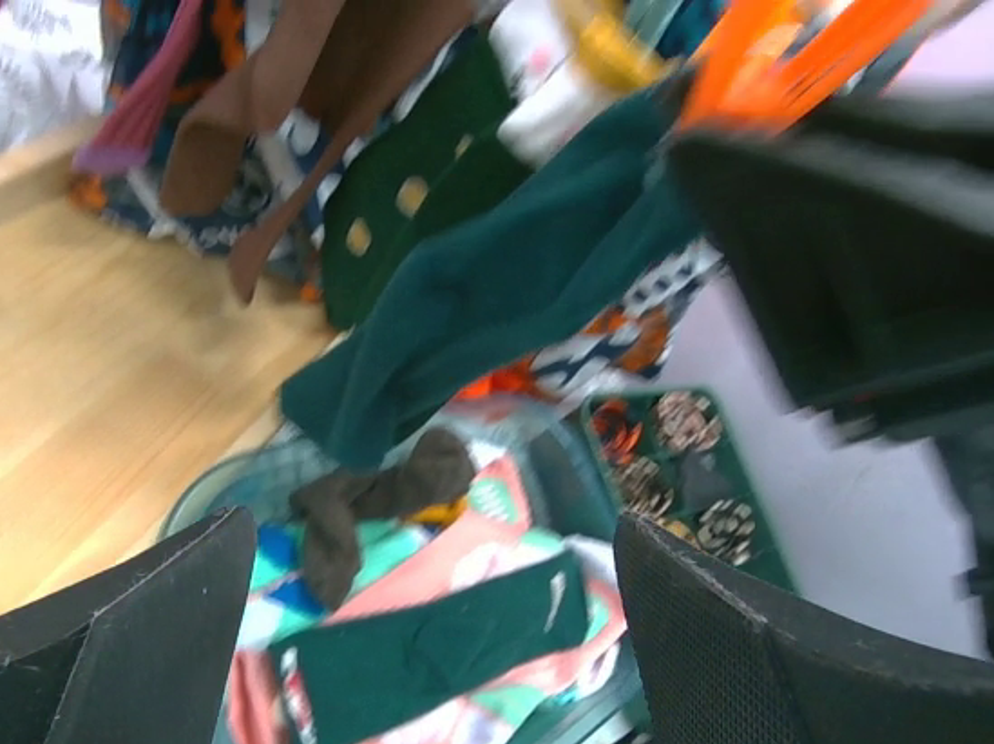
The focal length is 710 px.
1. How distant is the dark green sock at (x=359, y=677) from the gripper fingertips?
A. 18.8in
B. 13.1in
B
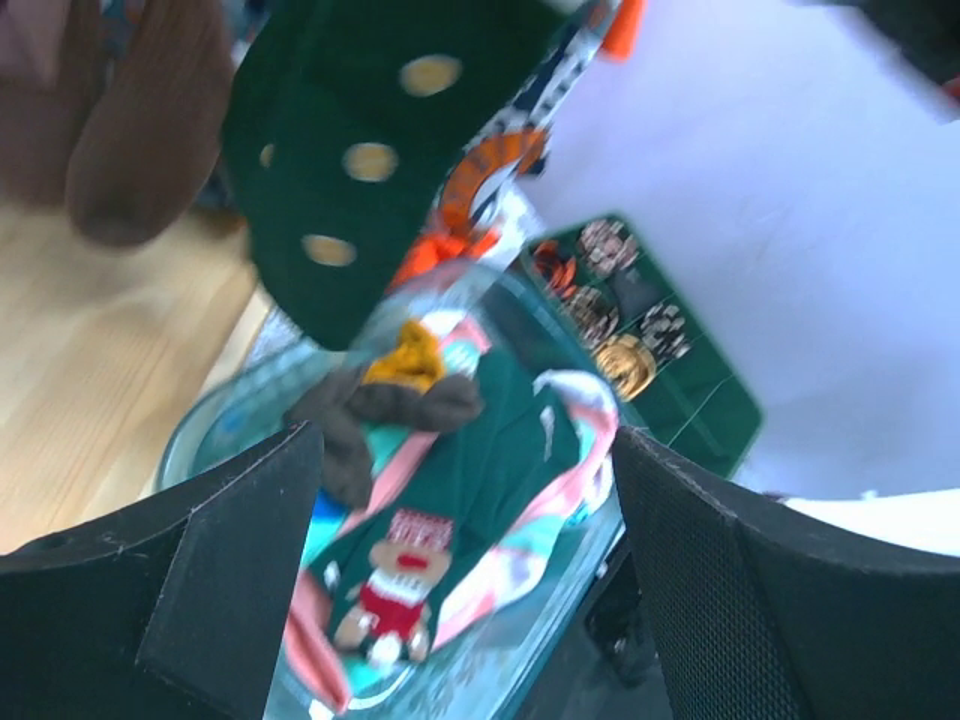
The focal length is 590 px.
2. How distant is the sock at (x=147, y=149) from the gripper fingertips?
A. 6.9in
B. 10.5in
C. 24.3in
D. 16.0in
B
